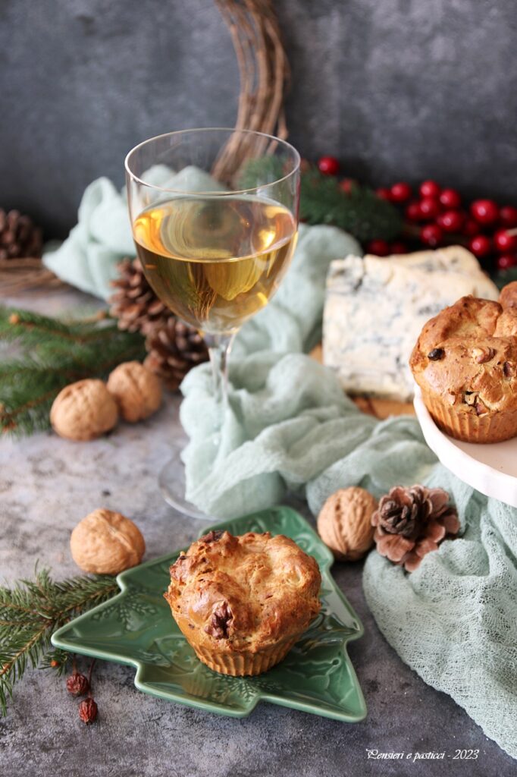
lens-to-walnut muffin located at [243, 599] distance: 22.2 inches
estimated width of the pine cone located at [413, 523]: 1.7 inches
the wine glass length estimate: 7.3 inches
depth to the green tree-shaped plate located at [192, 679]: 22.6 inches
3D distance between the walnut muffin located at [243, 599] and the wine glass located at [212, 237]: 6.9 inches
